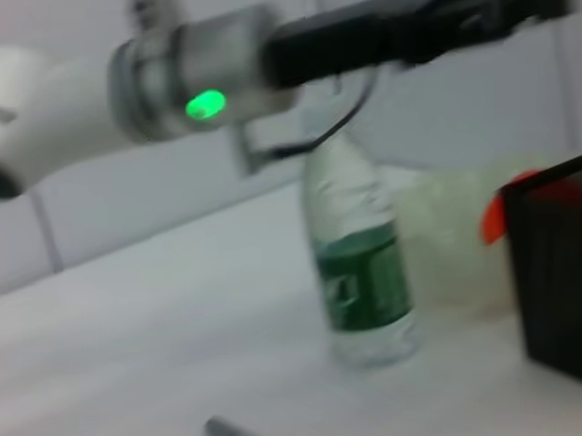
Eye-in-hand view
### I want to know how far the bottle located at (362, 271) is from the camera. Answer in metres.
Approximately 0.539m.

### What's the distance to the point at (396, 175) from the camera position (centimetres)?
Approximately 100.8cm.

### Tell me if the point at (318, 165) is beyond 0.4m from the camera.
Yep.

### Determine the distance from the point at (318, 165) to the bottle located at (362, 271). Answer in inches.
Approximately 2.9in.

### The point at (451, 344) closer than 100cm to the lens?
Yep.

